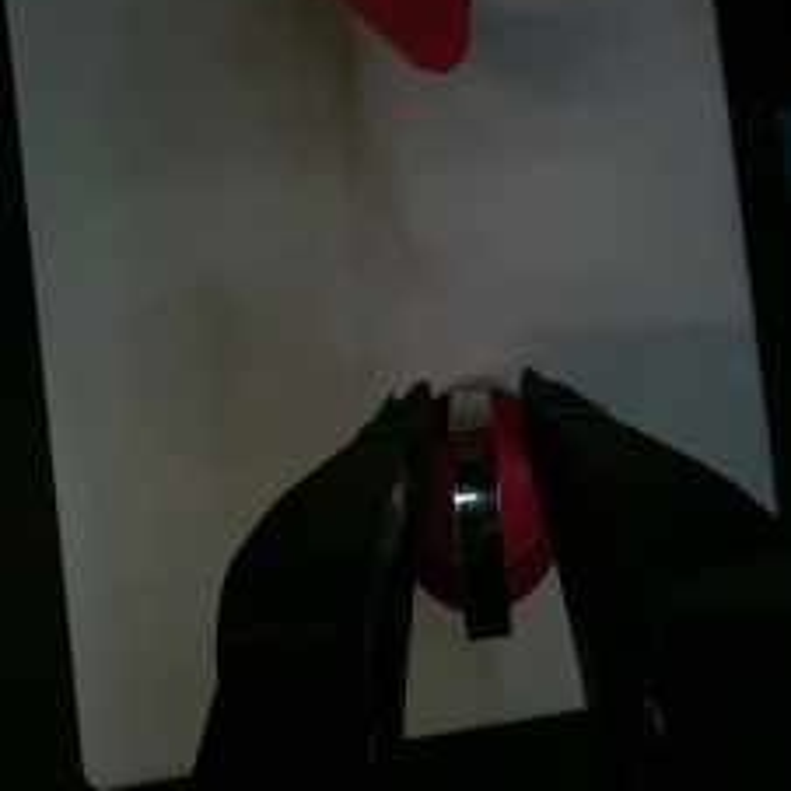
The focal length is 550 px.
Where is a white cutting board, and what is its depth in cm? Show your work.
Pixel: (253, 222)
Opposite edges: (45, 342), (745, 271)
Size in pixels = sqrt((745 - 45)^2 + (342 - 271)^2) = 704 px
Real size: about 23.7 cm
Depth = focal length * real size / size in pixels = 550 * 23.7 / 704 = 18.5 cm
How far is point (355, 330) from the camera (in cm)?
18.3
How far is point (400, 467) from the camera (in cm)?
10.0
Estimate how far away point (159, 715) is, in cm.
18.7
